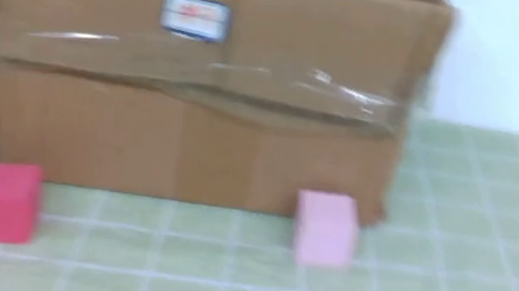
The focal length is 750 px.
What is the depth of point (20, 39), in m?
0.482
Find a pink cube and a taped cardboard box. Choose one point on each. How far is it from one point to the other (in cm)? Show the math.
Pink cube: at (326, 225), depth ≈ 50.6 cm
Taped cardboard box: at (212, 63), depth ≈ 48.3 cm
Gap across the image ≈ 13.2 cm
Depth gap = 50.6 - 48.3 = 2.3 cm
Straight-line distance = √(gap across the image² + depth gap²) = √(13.2² + 2.3²) = 13.4 cm
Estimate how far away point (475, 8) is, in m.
0.662
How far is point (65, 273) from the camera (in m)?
0.469
